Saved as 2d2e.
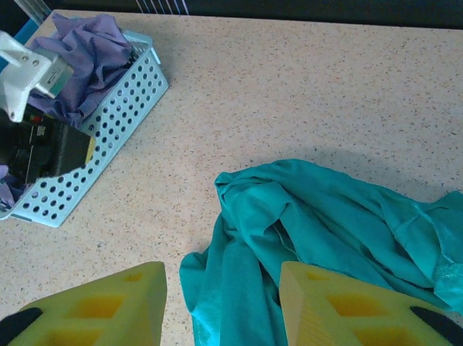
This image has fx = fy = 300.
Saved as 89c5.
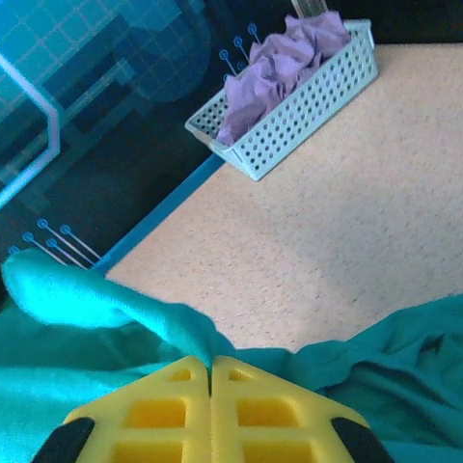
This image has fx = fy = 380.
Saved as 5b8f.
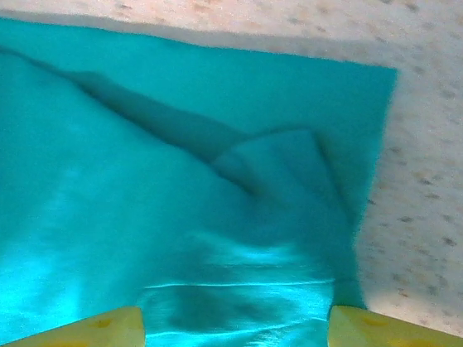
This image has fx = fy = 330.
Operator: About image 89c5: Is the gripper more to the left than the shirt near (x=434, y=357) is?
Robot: yes
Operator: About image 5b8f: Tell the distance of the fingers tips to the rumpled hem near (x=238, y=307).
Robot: 1.0 cm in a straight line.
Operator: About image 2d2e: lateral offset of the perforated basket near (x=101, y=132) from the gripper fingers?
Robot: Just about 15.6 cm to the left.
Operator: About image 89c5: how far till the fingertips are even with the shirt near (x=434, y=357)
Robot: That'd be 14.9 cm.
